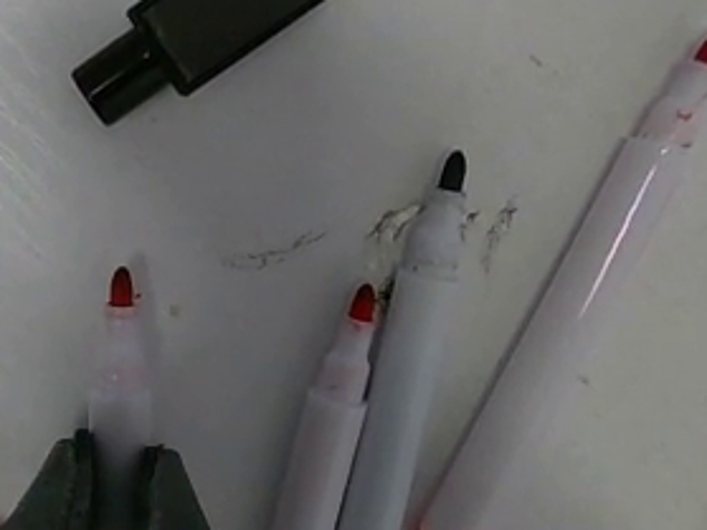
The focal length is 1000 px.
the spot at pixel (x=31, y=262) camera depth: 13.8 centimetres.
point-to-point distance the spot at pixel (x=530, y=122)–the spot at pixel (x=234, y=211): 4.4 centimetres.
true distance the spot at pixel (x=257, y=216) to the spot at pixel (x=442, y=467): 5.0 centimetres.
Euclidean distance the spot at pixel (x=229, y=310) to the spot at pixel (x=31, y=262): 3.0 centimetres.
camera range to the spot at pixel (x=257, y=216): 14.4 centimetres.
the spot at pixel (x=229, y=310) camera depth: 14.6 centimetres.
